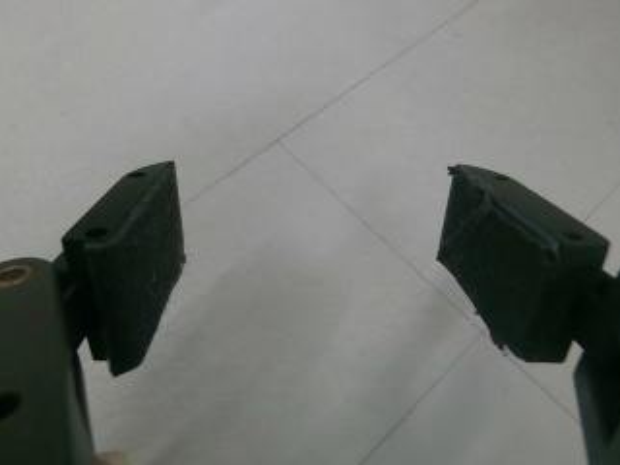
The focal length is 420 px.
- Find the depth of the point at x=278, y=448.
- Close to 11.0 centimeters.
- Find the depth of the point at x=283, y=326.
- Close to 12.4 centimeters.
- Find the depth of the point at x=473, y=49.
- Close to 17.7 centimeters.
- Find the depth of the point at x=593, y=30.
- Close to 18.4 centimeters.
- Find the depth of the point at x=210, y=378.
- Close to 11.6 centimeters.
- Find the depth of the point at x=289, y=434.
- Close to 11.1 centimeters.
